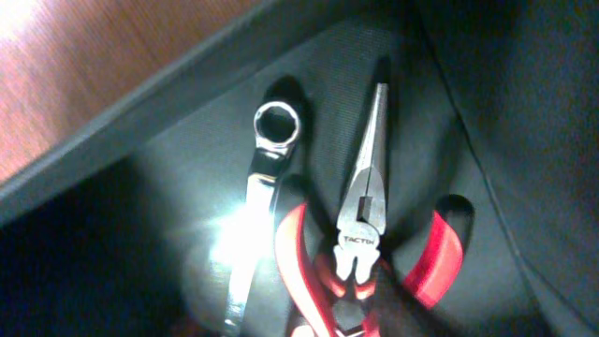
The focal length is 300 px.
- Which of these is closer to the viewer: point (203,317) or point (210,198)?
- Between point (210,198) and point (203,317), the nearer to the camera turns out to be point (203,317).
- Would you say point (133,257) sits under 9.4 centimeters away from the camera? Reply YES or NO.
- NO
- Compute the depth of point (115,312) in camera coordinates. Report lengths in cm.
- Point (115,312) sits 14.9 centimeters from the camera.
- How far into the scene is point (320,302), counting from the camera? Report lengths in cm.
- The camera's distance to point (320,302) comes out to 12.4 centimeters.
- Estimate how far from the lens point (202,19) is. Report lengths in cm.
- The camera depth at point (202,19) is 11.4 centimeters.
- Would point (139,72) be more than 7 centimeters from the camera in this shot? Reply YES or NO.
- YES
